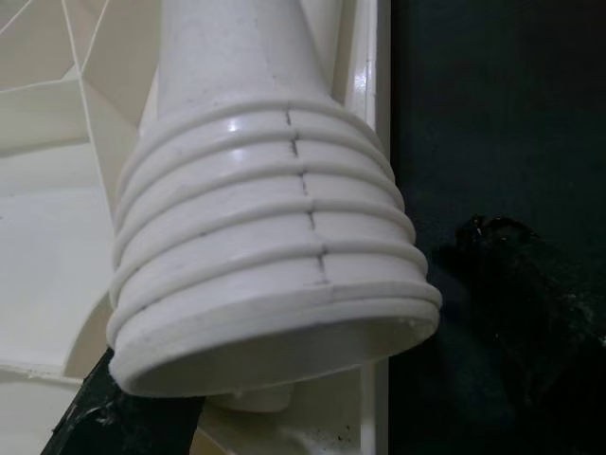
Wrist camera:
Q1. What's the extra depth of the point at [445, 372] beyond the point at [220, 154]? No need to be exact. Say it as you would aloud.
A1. Five centimetres

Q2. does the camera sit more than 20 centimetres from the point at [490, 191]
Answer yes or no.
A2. No

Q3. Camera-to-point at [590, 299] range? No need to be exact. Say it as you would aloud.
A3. Six centimetres

